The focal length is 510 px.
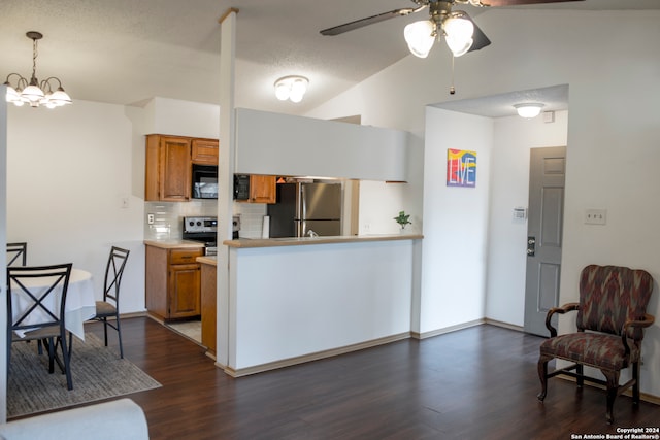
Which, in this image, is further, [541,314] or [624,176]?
[541,314]

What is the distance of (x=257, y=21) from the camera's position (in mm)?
4215

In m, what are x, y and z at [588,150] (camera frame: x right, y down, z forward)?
(2.04, -0.55, 4.00)

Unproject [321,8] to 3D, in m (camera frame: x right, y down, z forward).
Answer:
(-0.07, -1.72, 4.12)

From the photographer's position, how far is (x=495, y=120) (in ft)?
19.0

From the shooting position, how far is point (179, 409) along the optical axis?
332cm

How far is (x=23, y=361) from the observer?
421cm

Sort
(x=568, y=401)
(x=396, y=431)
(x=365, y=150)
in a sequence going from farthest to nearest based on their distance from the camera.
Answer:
(x=365, y=150) > (x=568, y=401) > (x=396, y=431)

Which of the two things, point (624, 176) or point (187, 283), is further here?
point (187, 283)

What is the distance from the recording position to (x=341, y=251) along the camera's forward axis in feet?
15.2

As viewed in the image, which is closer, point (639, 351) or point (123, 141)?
point (639, 351)

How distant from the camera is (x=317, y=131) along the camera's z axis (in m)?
4.54

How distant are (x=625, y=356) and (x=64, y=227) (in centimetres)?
533

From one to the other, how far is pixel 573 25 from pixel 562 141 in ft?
4.81

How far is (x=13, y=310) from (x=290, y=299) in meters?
1.99

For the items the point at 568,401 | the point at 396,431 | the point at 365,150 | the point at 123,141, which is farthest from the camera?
the point at 123,141

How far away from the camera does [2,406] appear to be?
2.84 metres

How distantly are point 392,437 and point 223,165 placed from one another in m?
2.39

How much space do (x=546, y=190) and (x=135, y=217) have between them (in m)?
4.62

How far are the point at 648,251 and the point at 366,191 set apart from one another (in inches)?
114

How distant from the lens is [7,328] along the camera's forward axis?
11.0ft

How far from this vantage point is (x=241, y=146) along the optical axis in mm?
4035

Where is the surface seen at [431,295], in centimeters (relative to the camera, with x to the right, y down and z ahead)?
(106, 79, 530)
